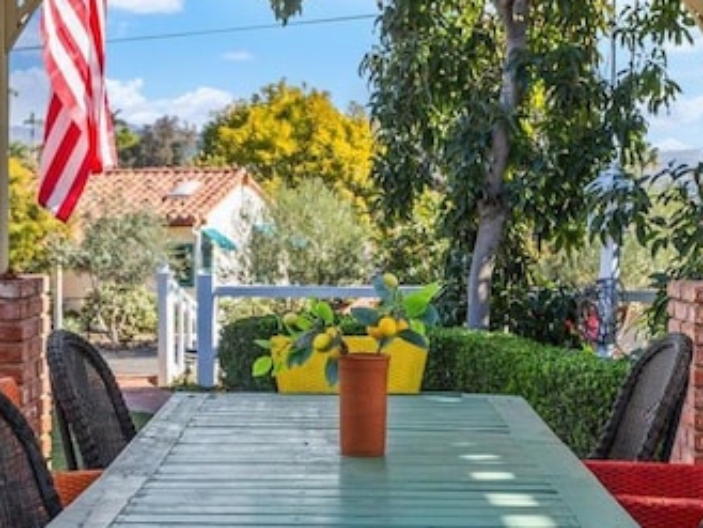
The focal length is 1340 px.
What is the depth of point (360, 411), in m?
2.820
